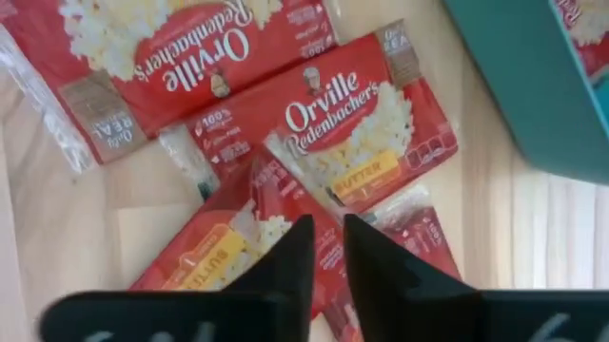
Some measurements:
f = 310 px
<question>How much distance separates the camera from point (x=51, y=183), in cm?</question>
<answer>16.8 cm</answer>
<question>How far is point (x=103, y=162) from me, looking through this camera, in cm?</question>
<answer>17.0 cm</answer>
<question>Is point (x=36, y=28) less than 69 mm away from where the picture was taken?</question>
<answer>No</answer>
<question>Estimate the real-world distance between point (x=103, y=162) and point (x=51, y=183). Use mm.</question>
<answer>29 mm</answer>
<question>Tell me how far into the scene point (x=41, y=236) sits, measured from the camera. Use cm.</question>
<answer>16.8 cm</answer>
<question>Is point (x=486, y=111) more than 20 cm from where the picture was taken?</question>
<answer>Yes</answer>
